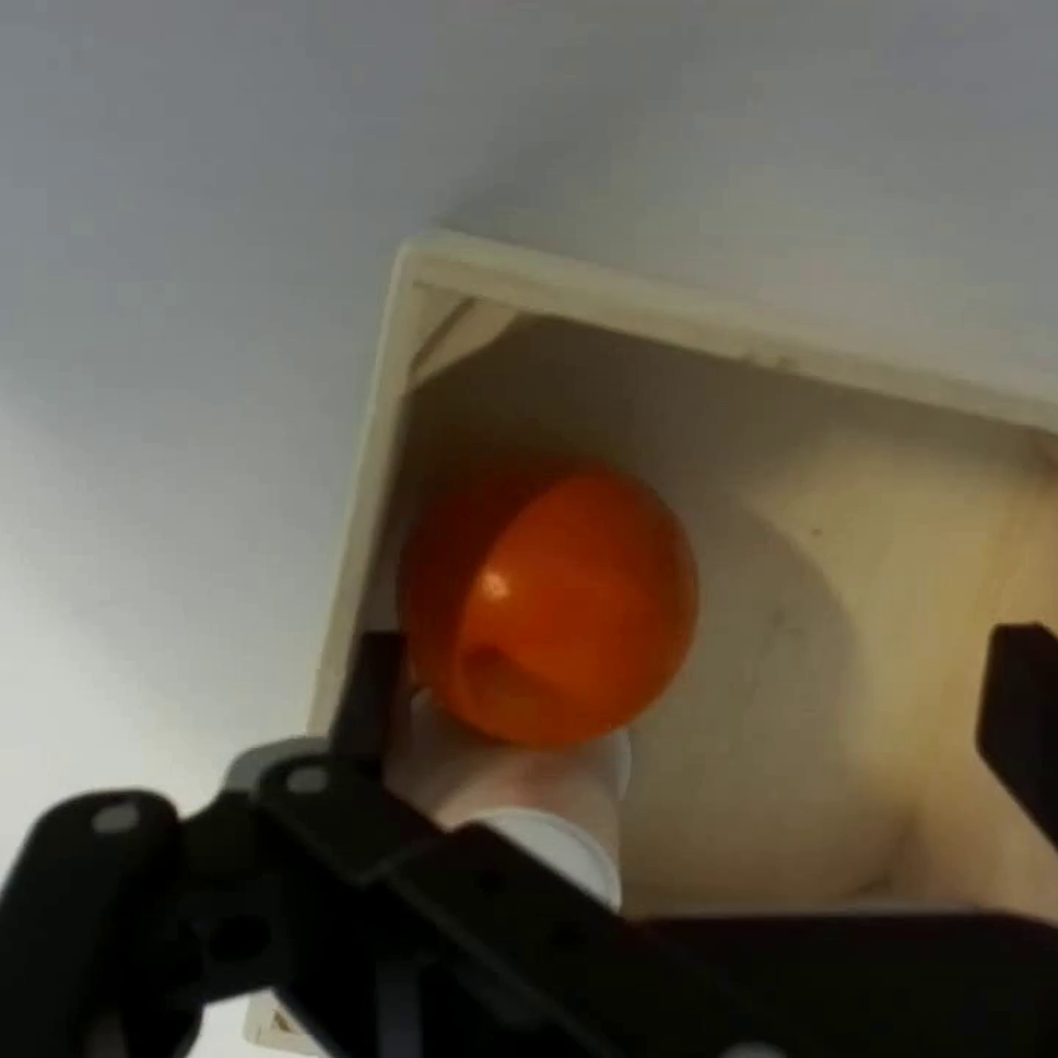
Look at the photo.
width of the orange ball? Reply in plain English.
I'd put it at 0.048 meters.
Find the depth of the orange ball. Reply in plain English.
I'd say 0.164 meters.
